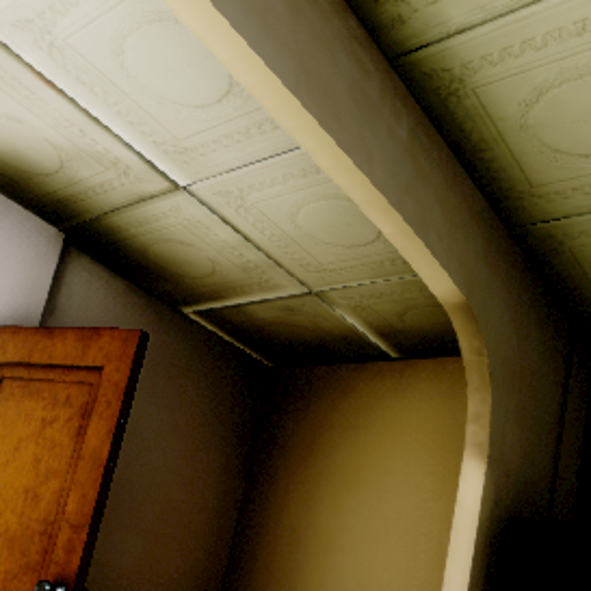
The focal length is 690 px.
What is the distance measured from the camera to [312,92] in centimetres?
202

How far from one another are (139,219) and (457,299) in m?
1.60

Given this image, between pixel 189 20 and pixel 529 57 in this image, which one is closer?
pixel 189 20

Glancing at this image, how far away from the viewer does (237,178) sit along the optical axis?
118 inches

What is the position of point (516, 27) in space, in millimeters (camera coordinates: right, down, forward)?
(595, -699, 2200)

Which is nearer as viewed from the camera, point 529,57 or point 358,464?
point 529,57

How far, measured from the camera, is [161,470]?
4078 millimetres

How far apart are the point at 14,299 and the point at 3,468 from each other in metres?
0.94

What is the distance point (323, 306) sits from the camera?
395 cm

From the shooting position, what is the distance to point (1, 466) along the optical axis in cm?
285

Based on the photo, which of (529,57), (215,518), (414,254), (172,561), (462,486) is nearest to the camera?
(529,57)

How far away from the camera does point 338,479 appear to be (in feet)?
13.9

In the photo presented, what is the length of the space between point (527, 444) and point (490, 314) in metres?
0.67

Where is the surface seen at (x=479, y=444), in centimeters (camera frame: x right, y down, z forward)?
(73, 62, 279)

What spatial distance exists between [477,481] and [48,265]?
2379 millimetres

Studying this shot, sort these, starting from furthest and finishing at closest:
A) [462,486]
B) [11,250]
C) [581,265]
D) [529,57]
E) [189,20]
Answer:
[11,250] → [581,265] → [462,486] → [529,57] → [189,20]

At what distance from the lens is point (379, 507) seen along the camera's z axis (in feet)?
13.0

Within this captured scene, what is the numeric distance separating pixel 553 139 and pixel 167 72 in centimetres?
130

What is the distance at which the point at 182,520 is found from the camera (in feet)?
13.6

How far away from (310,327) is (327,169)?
7.00 ft

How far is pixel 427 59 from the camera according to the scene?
235cm

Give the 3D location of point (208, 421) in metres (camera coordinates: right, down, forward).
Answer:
(-0.57, 0.84, 4.46)

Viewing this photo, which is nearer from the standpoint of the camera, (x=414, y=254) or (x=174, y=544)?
(x=414, y=254)
